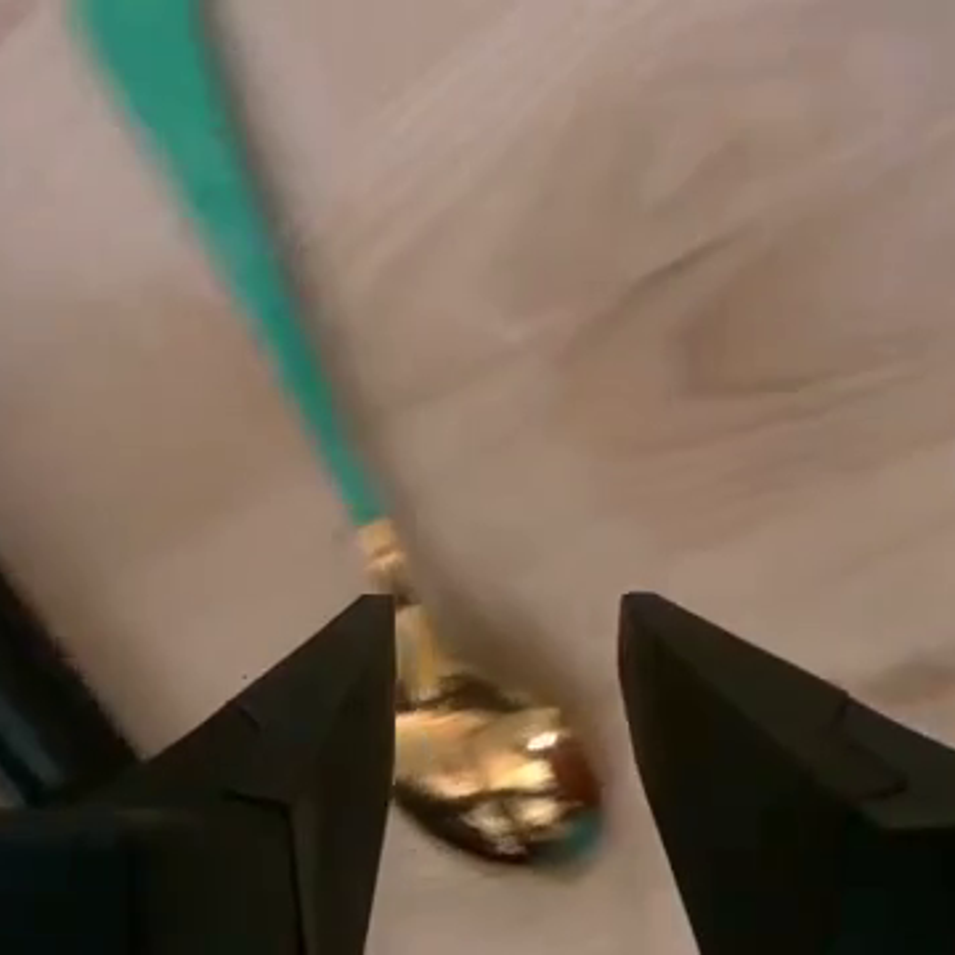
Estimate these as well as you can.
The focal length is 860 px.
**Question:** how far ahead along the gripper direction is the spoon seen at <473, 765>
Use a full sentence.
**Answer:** The approach depth from the fingertips to the spoon seen at <473, 765> is about 1.8 inches.

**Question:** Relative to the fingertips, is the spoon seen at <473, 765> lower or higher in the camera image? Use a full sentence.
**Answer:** The spoon seen at <473, 765> is lower in the camera image.

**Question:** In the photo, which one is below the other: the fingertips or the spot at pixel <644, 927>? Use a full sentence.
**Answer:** In the photo, the spot at pixel <644, 927> is below the fingertips.

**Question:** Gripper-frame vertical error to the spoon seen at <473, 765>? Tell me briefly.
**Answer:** The gripper should go 2.2 inches down.

